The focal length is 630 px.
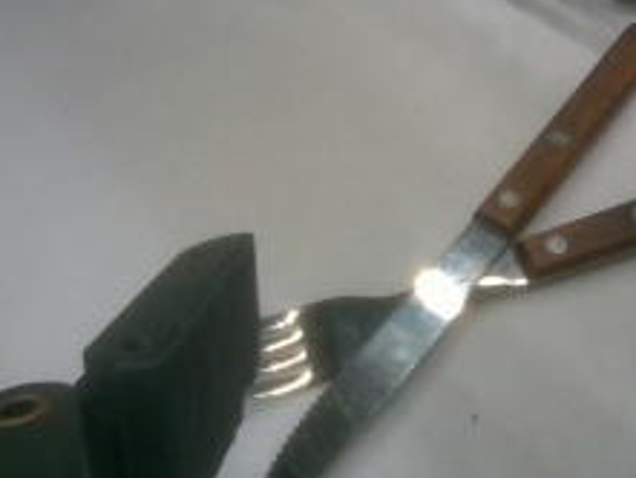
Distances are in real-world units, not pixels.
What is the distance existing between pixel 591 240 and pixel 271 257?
0.096 meters

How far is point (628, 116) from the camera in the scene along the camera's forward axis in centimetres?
19.5

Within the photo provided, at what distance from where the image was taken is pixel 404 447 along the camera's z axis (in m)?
0.162

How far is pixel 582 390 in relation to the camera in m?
0.158

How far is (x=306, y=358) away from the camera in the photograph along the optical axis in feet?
0.587

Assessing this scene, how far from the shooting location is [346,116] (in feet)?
0.725

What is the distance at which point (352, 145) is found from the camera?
0.702 feet

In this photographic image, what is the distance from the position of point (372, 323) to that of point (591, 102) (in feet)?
0.328

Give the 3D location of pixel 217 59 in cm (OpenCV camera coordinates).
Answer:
(-3.8, -7.0, 24.9)

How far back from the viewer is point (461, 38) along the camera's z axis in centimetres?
22.8

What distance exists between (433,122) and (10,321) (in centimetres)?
15.1

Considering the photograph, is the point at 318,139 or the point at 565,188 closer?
the point at 565,188

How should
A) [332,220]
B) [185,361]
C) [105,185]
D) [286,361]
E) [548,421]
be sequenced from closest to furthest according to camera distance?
1. [185,361]
2. [548,421]
3. [286,361]
4. [332,220]
5. [105,185]

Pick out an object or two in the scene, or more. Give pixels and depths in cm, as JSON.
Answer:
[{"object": "fork", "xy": [597, 231], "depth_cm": 16.9}, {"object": "knife", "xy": [470, 274], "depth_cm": 17.4}]

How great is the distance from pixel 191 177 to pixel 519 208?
0.368 ft

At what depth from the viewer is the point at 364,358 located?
0.170m

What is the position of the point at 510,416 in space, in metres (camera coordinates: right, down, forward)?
(0.051, 0.047, 0.159)

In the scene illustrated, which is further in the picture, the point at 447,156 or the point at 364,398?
the point at 447,156
